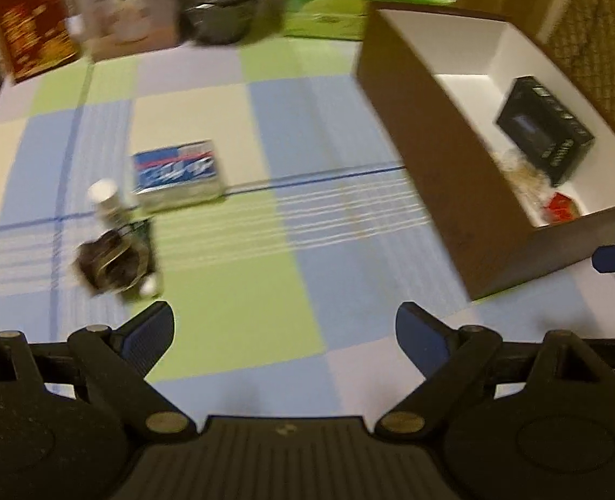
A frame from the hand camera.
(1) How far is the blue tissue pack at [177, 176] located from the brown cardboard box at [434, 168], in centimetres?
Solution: 24.5
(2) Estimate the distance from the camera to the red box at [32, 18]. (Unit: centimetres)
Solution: 36.5
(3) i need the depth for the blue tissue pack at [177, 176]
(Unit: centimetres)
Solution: 35.2
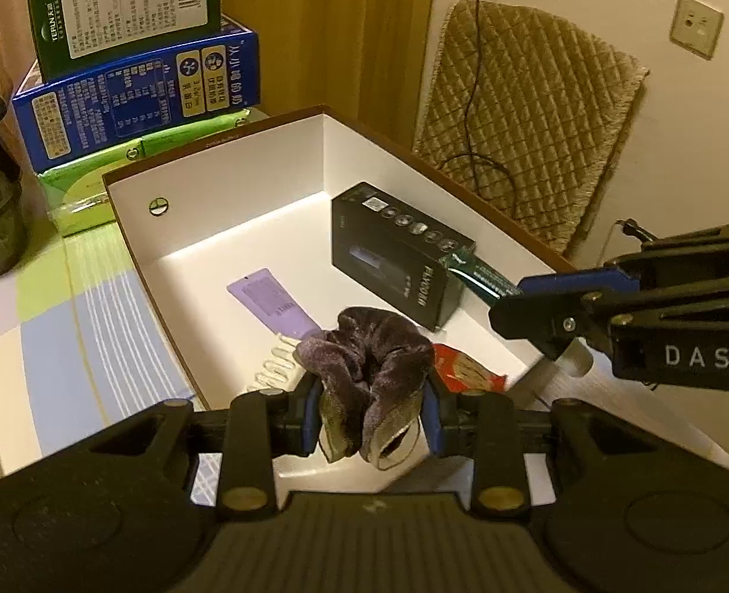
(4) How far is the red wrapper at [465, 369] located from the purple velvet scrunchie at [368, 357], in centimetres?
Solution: 20.5
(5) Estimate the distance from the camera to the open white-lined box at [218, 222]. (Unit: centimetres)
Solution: 44.7
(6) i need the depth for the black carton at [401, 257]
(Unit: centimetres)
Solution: 35.8
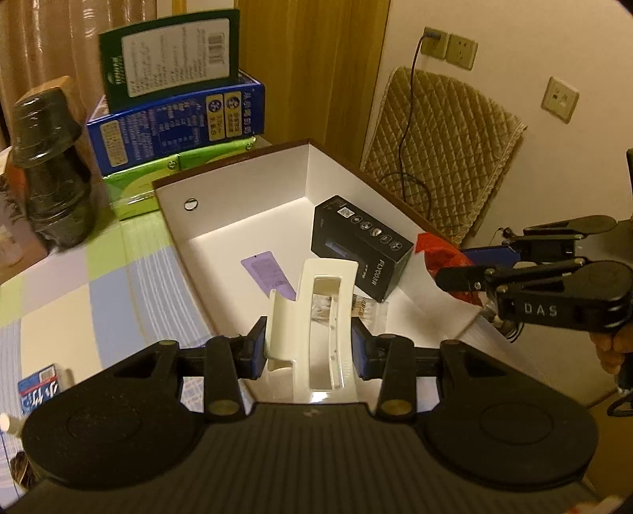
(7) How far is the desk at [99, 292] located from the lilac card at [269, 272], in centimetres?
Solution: 25.2
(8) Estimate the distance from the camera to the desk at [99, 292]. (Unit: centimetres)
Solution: 33.8
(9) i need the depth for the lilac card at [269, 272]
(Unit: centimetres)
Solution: 38.5
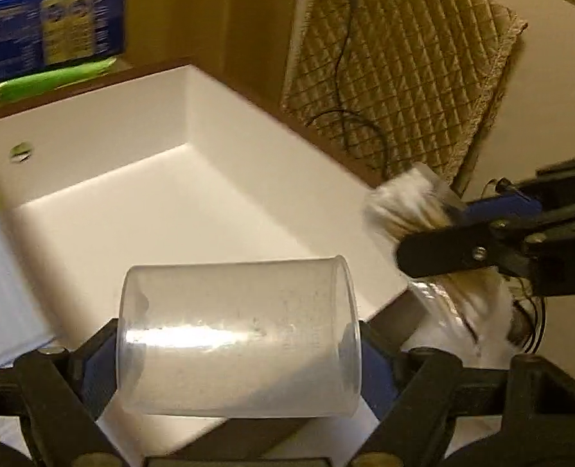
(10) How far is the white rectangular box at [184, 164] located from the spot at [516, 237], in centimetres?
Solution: 43.8
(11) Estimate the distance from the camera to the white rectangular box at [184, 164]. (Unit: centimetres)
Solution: 52.9
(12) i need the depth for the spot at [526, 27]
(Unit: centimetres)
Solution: 66.3
